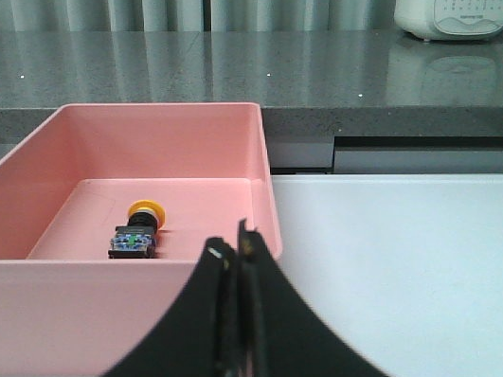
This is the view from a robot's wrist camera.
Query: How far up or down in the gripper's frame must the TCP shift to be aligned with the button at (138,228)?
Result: It's 15.6 centimeters down.
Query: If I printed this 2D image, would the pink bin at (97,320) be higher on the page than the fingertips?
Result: No.
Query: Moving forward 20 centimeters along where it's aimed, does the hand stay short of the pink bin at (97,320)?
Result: No
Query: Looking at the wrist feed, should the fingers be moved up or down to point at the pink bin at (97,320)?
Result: Move the hand down.
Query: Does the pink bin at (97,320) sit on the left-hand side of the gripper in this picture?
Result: Yes
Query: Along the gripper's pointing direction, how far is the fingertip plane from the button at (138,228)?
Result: Roughly 28.1 centimeters.
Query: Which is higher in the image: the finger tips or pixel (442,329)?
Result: The finger tips are higher in the image.
